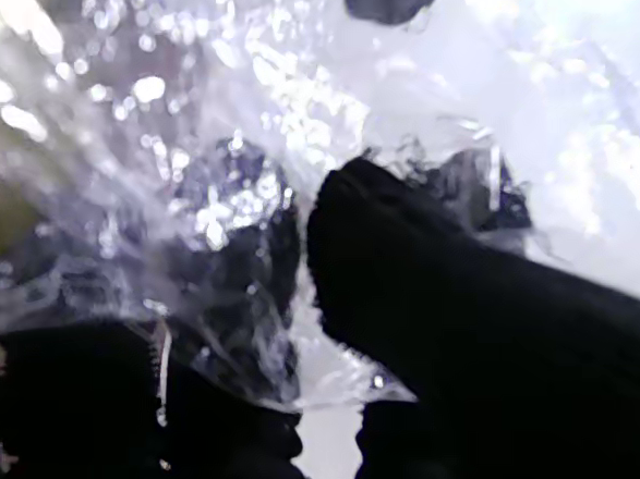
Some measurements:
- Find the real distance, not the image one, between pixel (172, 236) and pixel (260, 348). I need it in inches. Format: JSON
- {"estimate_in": 1.0}
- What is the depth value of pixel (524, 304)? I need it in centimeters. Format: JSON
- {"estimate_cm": 7.1}
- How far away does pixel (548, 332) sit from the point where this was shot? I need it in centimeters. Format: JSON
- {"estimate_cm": 6.8}
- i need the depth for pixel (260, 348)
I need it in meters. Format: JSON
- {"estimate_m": 0.101}
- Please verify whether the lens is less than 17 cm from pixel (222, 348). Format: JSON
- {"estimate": true}
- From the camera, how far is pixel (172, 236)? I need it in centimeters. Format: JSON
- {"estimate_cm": 9.9}
